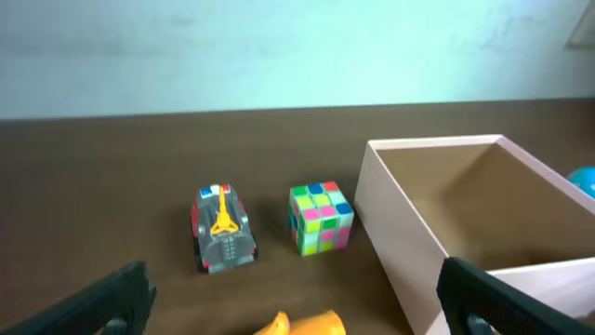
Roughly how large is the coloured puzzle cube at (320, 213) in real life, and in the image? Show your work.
Real size ≈ 7.6 cm
Opposite edges: (314, 184), (328, 249)
Size in pixels = √((328 − 314)² + (249 − 184)²) = 66 px
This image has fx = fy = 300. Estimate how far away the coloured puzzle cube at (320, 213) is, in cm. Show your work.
Depth = focal length × real size ÷ size in pixels = 300 × 7.6 ÷ 66 = 34.5 cm
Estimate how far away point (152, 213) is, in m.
0.38
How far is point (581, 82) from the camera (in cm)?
80.0
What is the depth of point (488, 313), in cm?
7.2
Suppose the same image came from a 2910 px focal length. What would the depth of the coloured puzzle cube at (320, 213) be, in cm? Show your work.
Depth = focal length × real size ÷ size in pixels = 2910 × 7.6 ÷ 66 = 335.1 cm
